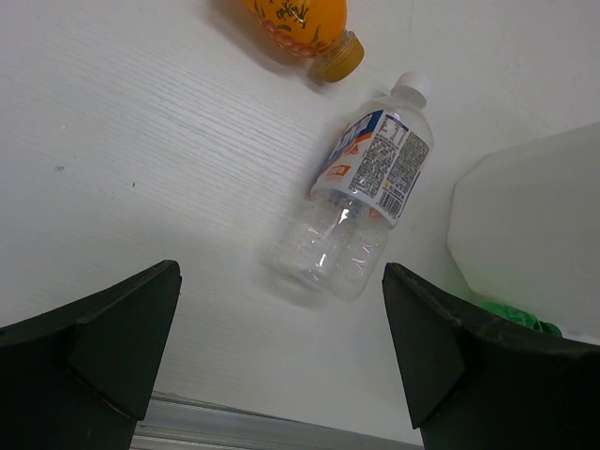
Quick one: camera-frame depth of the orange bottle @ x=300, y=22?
10.0 inches
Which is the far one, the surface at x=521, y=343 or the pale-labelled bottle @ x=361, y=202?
the pale-labelled bottle @ x=361, y=202
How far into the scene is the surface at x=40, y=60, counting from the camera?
9.6 inches
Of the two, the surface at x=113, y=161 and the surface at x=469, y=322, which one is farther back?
the surface at x=113, y=161
